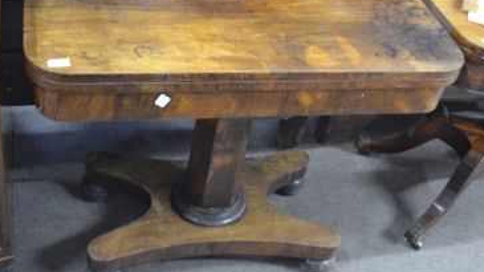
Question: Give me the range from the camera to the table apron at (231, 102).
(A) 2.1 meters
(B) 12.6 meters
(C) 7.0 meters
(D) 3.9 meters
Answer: A

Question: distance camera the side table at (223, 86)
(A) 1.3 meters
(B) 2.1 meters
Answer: B

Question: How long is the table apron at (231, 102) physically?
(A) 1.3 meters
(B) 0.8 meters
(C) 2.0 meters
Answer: B

